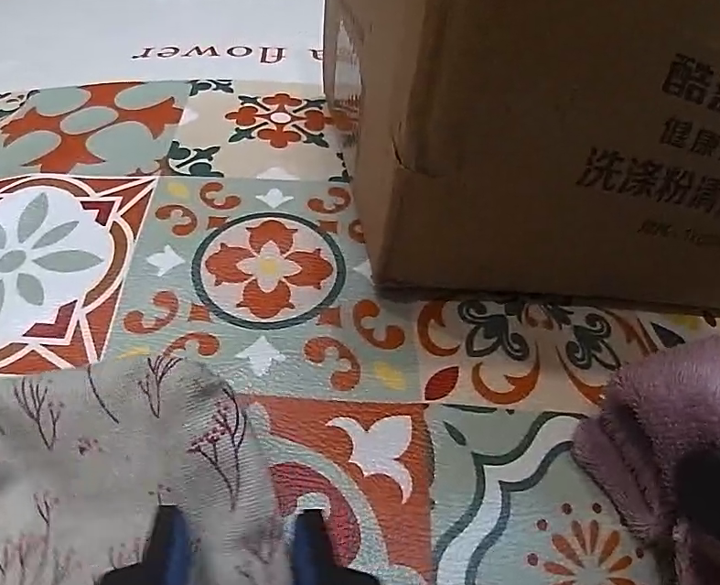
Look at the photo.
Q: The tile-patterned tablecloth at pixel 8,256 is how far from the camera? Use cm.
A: Around 17.3 centimetres.
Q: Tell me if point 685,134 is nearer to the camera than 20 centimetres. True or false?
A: true
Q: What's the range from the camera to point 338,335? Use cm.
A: It's roughly 16.8 centimetres from the lens.
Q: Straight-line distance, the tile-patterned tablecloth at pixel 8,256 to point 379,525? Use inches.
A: ~6.1 inches
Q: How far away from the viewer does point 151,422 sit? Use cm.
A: 12.5 centimetres or so.
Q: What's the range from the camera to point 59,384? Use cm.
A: About 12.6 centimetres from the camera.
